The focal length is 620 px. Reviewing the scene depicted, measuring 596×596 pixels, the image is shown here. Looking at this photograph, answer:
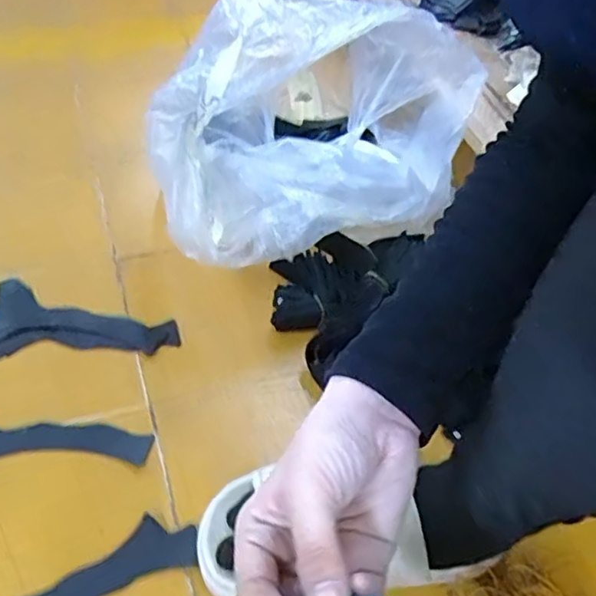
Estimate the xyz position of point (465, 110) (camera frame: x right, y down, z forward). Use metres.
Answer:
(0.189, -0.212, 0.720)

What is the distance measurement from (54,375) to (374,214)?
0.35 metres

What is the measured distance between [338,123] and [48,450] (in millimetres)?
600

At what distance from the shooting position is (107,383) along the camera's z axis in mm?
582

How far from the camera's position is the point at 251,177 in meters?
0.62

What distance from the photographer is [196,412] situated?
57.3cm

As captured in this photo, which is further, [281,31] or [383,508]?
[281,31]

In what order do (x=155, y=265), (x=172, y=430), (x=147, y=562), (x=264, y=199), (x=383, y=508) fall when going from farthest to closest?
(x=155, y=265), (x=264, y=199), (x=172, y=430), (x=147, y=562), (x=383, y=508)

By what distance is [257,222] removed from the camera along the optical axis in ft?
1.98

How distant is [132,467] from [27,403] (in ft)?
0.39

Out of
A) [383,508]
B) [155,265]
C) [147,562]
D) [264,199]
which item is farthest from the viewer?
[155,265]

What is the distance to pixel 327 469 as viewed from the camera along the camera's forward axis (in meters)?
0.28

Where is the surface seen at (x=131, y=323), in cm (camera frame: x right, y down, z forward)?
(-17.2, 2.6, 62.5)

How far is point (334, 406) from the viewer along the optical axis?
1.016 feet

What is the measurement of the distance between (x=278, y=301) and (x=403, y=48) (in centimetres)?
32.0

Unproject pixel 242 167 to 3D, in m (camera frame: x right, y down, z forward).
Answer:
(-0.057, -0.133, 0.630)

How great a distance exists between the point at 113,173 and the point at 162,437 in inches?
15.45

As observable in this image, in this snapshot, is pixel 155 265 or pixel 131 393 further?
pixel 155 265

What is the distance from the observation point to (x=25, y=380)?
1.879 ft

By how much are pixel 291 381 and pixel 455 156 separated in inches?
12.49

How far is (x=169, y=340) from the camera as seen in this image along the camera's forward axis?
626mm

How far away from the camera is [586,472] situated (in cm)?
30.4

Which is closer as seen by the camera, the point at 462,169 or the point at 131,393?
the point at 131,393
